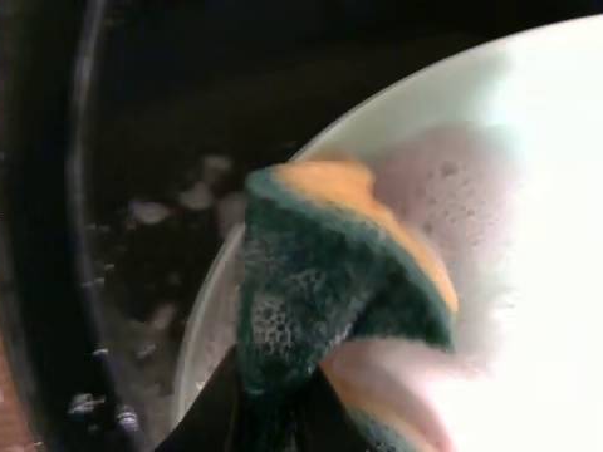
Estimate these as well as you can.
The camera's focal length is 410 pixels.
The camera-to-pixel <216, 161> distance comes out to 107 millimeters.
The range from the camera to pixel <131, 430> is 117 millimeters.
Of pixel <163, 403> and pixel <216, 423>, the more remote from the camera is pixel <163, 403>.
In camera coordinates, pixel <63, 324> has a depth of 117 millimeters.
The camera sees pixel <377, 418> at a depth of 109 millimeters.
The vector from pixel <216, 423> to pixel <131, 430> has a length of 76 millimeters.
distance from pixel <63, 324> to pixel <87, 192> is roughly 41 millimeters
